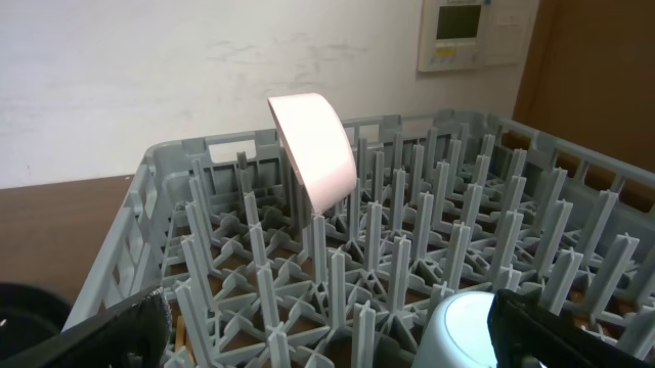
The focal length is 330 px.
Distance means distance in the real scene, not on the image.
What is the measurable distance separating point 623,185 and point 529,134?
0.411 ft

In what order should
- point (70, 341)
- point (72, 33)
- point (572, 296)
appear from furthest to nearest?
point (72, 33), point (572, 296), point (70, 341)

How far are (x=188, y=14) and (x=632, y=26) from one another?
2.231 feet

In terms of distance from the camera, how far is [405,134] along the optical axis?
527mm

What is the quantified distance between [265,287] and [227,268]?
0.339 ft

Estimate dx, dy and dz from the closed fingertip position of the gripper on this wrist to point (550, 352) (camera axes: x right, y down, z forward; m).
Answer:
(0.048, 0.001, -0.025)

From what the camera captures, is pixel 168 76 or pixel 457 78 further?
pixel 457 78

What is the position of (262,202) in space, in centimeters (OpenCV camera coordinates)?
(-8.5, 2.7, 45.4)

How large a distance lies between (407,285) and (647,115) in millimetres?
489

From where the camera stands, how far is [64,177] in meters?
0.566

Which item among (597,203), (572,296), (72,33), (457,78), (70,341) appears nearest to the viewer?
(70,341)

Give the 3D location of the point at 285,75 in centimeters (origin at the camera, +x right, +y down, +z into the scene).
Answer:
(-6.9, -18.7, 57.6)

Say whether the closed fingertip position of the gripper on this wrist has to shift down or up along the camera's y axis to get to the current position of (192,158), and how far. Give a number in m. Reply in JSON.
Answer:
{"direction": "up", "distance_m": 0.067}

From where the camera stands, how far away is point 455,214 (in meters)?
0.430

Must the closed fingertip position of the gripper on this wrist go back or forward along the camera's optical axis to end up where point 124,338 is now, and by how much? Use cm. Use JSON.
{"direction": "back", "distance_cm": 2.0}

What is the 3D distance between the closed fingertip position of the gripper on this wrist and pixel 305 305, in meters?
0.210

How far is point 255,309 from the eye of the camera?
296 millimetres

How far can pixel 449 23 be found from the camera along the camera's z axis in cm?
59.2

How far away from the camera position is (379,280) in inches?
12.74

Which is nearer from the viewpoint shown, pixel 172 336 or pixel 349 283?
pixel 172 336

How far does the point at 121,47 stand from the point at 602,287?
66.0 centimetres

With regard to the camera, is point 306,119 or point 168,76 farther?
point 168,76

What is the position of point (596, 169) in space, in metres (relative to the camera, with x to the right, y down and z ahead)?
(0.316, -0.016, 0.382)

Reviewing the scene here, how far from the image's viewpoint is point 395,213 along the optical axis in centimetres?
40.3

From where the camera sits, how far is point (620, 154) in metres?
0.544

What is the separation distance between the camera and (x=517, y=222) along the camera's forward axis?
29.0 cm

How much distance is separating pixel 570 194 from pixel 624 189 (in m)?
0.050
